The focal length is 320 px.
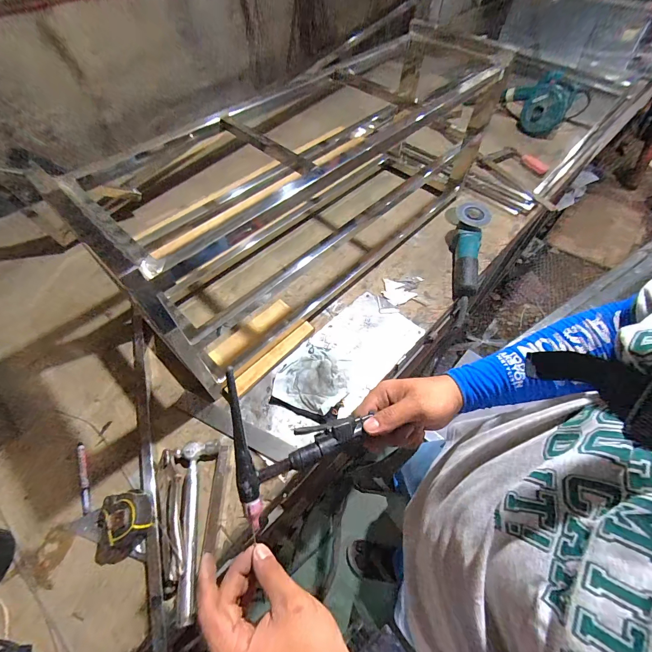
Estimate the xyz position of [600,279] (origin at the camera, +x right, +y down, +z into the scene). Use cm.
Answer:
(163.9, -27.7, 192.2)

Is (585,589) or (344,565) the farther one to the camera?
(344,565)

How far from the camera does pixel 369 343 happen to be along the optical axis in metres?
0.779

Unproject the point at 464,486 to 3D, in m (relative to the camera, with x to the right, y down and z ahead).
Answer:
(0.147, 0.170, 0.340)

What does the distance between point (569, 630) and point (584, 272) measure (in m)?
2.393

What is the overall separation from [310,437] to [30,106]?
5.325 ft

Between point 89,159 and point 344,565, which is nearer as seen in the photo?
point 344,565

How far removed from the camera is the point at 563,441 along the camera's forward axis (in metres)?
0.252

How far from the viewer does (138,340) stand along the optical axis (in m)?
0.751

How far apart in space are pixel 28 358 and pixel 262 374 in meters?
0.539

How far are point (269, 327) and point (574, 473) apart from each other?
0.650 meters

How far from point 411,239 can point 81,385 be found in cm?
92.7

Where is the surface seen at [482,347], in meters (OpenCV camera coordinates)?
(0.822, 0.115, 1.695)

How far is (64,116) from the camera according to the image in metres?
1.294

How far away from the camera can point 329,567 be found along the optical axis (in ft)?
3.763

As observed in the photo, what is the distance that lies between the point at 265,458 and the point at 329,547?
2.587ft

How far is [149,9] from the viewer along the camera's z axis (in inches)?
49.26

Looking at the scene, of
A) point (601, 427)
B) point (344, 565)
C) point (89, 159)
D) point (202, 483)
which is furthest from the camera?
point (89, 159)

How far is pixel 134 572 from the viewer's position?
21.05 inches

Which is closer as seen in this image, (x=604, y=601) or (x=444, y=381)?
(x=604, y=601)

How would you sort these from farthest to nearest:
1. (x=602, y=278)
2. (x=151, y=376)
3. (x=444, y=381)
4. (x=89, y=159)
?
(x=602, y=278) > (x=89, y=159) > (x=151, y=376) > (x=444, y=381)

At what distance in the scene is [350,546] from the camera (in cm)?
117.5

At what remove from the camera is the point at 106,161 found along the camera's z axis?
148.6 cm
